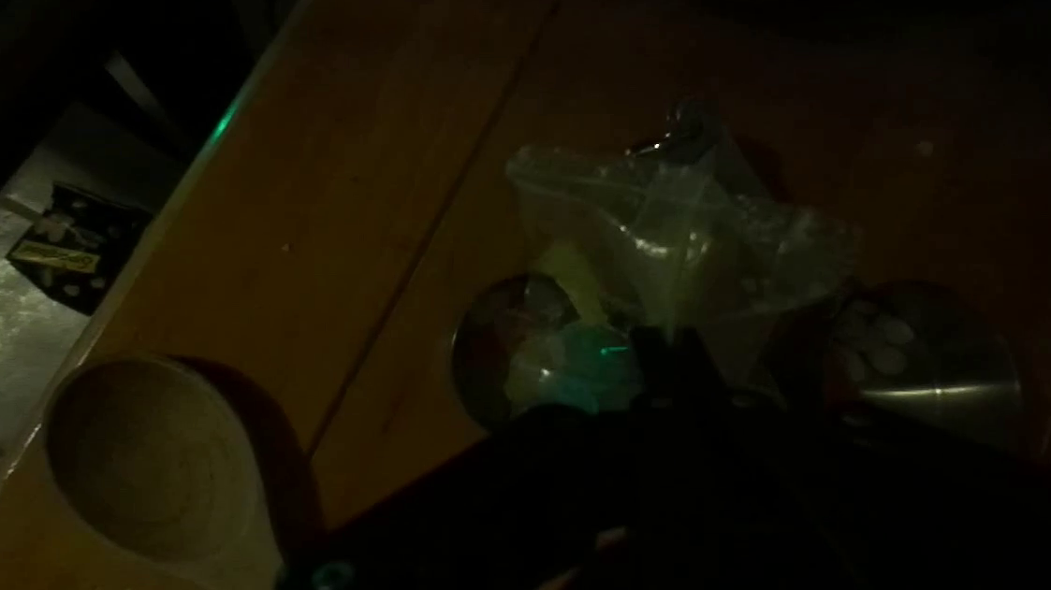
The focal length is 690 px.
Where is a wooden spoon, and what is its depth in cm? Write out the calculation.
Location: (153, 469)
Endpoints: (52, 403), (268, 518)
Size in the image = √((268 − 52)² + (518 − 403)²) = 245 px
True size ≈ 7.5 cm
Distance = focal length × true size ÷ size in the image = 690 × 7.5 ÷ 245 = 21.1 cm
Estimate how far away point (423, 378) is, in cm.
25.9
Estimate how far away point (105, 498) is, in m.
0.219
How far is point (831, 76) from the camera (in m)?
0.321
